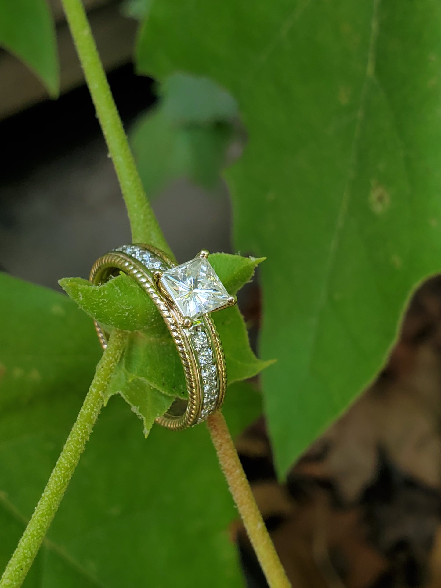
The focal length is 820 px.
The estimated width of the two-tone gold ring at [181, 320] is 0.8 inches.
